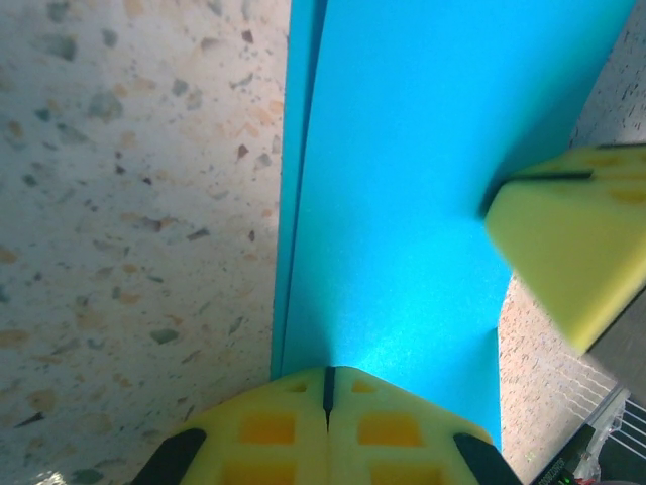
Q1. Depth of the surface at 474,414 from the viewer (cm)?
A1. 16.4 cm

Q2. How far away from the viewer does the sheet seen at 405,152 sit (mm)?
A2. 80 mm

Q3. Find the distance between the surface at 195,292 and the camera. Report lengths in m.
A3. 0.063 m

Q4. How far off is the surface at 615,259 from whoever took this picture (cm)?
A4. 8.0 cm

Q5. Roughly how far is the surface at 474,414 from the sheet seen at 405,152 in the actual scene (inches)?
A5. 5.2 in

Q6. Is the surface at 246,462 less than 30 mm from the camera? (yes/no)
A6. no

